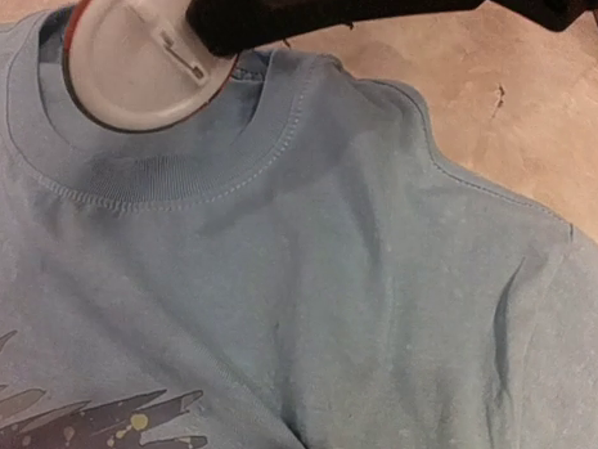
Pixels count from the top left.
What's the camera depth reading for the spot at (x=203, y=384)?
around 124 mm
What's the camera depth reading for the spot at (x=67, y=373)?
around 124 mm
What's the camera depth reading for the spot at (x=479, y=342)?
around 134 mm
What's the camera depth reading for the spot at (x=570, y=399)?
around 125 mm
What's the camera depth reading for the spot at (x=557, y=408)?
around 124 mm
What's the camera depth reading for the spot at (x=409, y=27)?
around 244 mm
